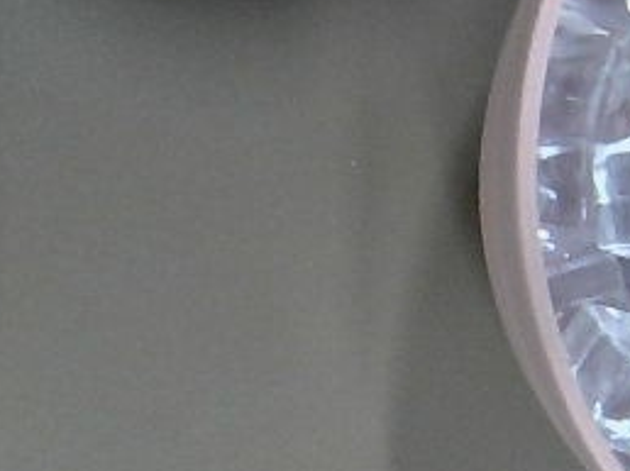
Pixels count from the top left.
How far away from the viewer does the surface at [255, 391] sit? The estimated depth of the surface at [255, 391] from the camera is 29.6 cm.
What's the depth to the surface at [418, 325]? From the look of it, the surface at [418, 325] is 30.6 cm from the camera.
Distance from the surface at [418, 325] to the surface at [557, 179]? The distance from the surface at [557, 179] to the surface at [418, 325] is 7.0 cm.
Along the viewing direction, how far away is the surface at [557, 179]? In this image, the depth of the surface at [557, 179] is roughly 25.1 cm.
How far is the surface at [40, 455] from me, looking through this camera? The z-distance from the camera to the surface at [40, 455] is 28.3 cm.
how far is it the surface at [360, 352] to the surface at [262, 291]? From the surface at [360, 352] to the surface at [262, 291] it is 3.1 cm.
